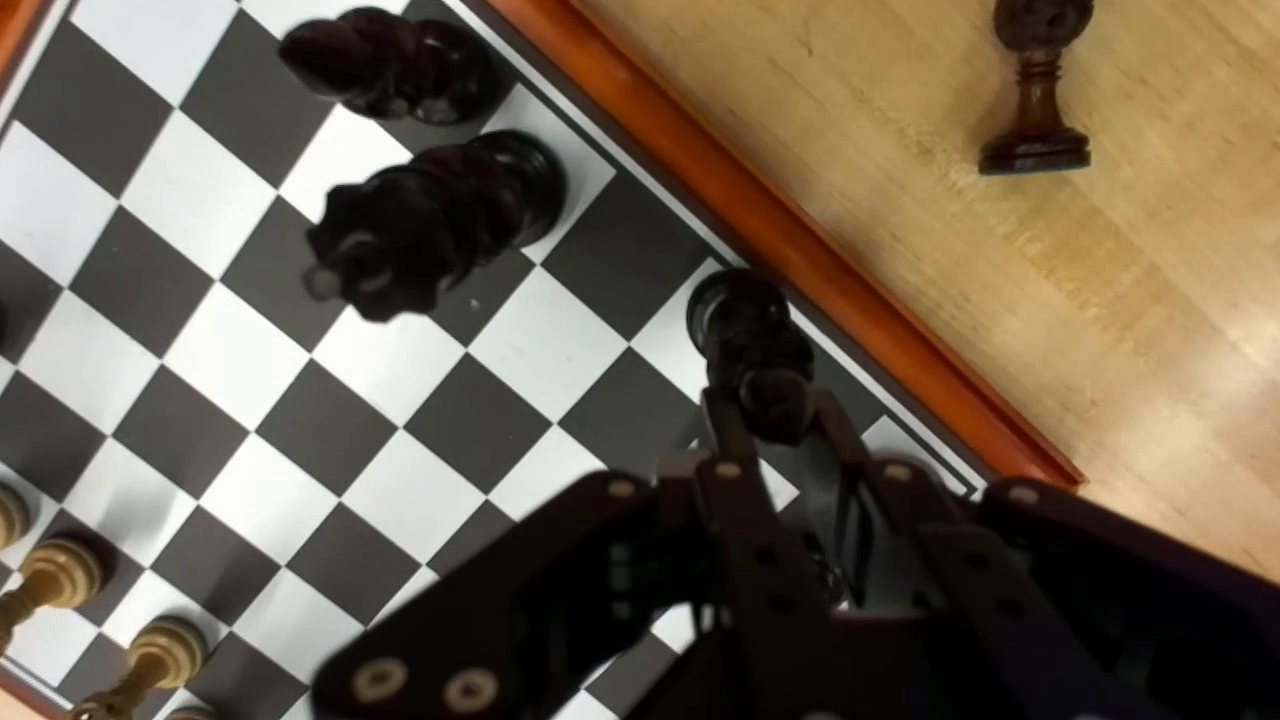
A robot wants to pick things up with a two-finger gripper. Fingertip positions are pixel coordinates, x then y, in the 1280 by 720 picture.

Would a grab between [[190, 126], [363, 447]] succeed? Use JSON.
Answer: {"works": false, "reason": "misses"}

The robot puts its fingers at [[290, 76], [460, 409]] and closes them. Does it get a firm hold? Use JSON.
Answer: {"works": true}

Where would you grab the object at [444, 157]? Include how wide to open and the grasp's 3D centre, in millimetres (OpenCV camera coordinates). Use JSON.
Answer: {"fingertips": [[285, 310], [552, 147]], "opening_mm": 67, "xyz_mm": [-46, -26, 147]}

